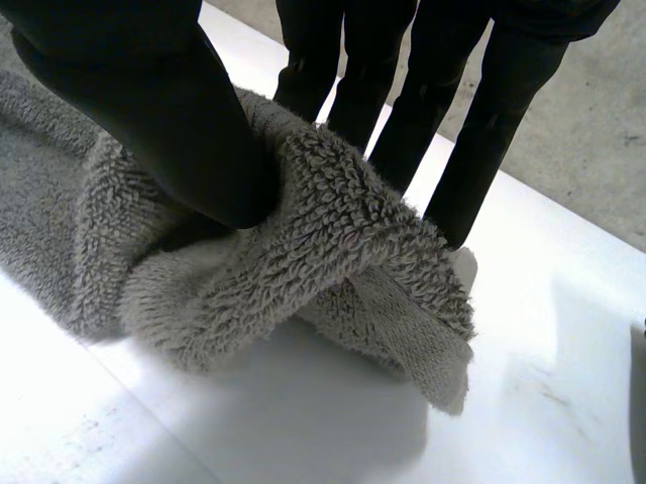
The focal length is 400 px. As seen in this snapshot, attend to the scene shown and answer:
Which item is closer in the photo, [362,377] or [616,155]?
[362,377]

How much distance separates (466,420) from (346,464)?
69 millimetres

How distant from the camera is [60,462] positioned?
13.8 centimetres

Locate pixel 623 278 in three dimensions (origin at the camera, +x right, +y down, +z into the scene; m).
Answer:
(0.307, 0.041, 0.397)

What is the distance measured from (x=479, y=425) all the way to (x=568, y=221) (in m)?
0.387

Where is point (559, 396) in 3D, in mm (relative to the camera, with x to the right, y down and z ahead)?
(137, 90, 225)

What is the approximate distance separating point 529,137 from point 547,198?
3.38 inches

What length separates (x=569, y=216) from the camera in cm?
51.1

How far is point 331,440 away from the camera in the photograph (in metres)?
0.170

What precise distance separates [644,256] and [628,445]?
372 mm

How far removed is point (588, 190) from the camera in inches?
20.53

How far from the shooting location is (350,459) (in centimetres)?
16.8

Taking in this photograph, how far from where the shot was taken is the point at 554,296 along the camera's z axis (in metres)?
0.307

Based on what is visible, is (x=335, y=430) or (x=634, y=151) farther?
(x=634, y=151)

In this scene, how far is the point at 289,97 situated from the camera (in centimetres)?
13.7

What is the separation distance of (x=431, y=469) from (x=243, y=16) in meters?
0.730

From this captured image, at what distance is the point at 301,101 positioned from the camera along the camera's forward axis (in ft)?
0.450

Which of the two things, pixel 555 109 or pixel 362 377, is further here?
pixel 555 109

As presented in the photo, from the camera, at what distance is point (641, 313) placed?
347mm

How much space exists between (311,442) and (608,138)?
0.530 m

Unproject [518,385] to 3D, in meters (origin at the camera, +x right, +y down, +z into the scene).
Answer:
(0.111, 0.082, 0.220)
